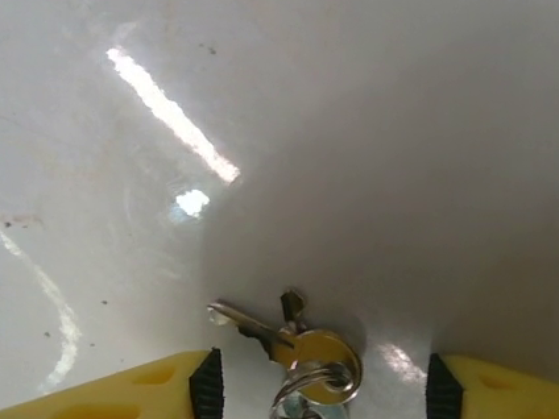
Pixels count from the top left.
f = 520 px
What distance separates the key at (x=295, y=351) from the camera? 0.094 m.
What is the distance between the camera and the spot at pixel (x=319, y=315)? 0.094 m.
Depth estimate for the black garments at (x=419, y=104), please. No black garments in view.
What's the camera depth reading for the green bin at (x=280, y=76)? Not in view.
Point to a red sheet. Can't see any red sheet.
